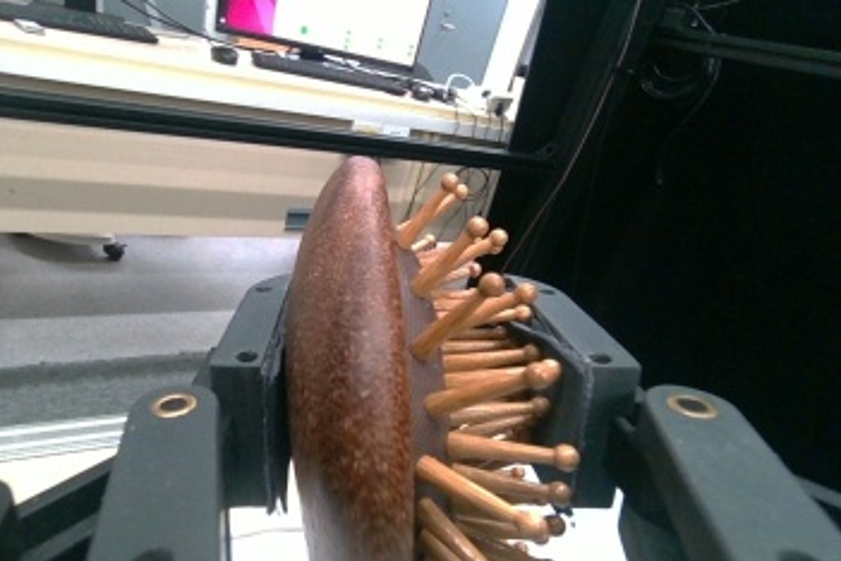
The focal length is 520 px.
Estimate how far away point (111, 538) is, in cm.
5.1
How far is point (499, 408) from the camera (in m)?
0.089
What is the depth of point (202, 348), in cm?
147.0
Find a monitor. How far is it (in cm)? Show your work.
Position in the image: (367, 29)
Edge pixels: (236, 34), (420, 34)
Span in pixels = 420 − 236 = 184 px
Real span ≈ 55.4 cm
Depth = focal length × real span ÷ span in pixels = 520 × 55.4 ÷ 184 = 156.6 cm
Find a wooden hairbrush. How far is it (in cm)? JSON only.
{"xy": [394, 516], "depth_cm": 6.5}
